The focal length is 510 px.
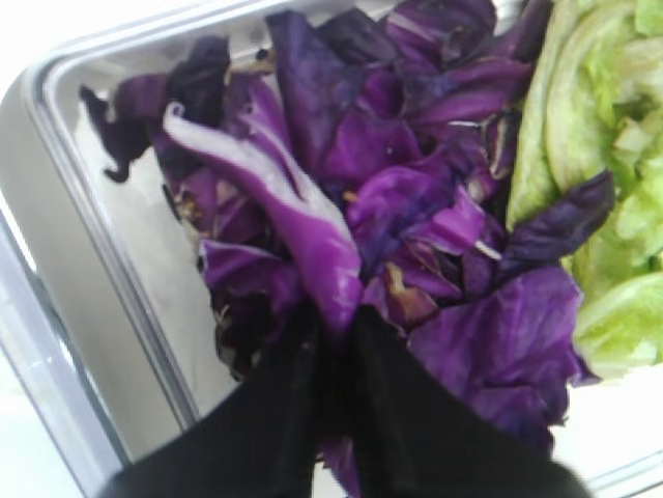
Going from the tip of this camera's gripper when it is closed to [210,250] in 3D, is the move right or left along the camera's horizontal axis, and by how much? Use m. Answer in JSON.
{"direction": "left", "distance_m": 0.029}

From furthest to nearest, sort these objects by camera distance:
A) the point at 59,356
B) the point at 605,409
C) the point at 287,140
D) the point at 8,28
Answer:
the point at 605,409
the point at 59,356
the point at 8,28
the point at 287,140

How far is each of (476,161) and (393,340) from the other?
62 millimetres

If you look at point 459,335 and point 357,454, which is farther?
point 459,335

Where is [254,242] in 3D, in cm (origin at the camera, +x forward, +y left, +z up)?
(11.9, 1.8, -0.4)

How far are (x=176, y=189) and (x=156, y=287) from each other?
3.9 cm

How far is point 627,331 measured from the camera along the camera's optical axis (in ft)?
0.47

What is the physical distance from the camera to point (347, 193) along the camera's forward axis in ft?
0.37

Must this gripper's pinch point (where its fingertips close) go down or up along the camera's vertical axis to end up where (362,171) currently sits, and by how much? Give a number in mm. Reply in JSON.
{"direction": "up", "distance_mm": 40}

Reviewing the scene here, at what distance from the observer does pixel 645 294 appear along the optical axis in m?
0.14

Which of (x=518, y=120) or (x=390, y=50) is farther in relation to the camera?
(x=518, y=120)

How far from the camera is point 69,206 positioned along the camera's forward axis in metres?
0.13

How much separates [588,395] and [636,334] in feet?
0.14

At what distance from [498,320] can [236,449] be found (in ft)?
0.29

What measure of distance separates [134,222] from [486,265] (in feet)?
0.31

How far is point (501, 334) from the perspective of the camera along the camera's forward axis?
5.18 inches

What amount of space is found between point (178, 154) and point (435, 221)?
0.209 feet

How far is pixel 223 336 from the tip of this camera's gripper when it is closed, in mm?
27

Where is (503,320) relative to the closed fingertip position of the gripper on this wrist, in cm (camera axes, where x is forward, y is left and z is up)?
(1.0, -4.3, 0.4)

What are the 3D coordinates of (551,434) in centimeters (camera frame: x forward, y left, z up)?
(13.5, -5.8, -5.5)

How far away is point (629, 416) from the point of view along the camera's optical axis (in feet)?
0.60

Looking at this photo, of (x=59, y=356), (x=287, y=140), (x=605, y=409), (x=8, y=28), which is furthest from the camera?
(x=605, y=409)

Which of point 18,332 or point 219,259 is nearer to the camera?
point 219,259

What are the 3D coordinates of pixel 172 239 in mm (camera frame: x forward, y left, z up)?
(140, 44, -4)

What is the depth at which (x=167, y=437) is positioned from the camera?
0.511ft

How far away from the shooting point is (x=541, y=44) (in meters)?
0.13

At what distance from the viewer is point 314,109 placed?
101 mm
